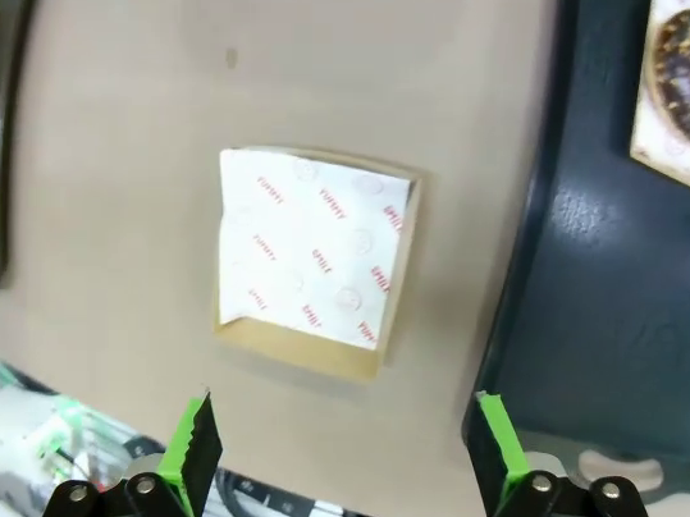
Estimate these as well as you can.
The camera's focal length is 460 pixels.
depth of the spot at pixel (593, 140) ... 26.4 centimeters.
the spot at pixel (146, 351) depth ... 38.8 centimeters.
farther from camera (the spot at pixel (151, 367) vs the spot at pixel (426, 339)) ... The spot at pixel (151, 367).
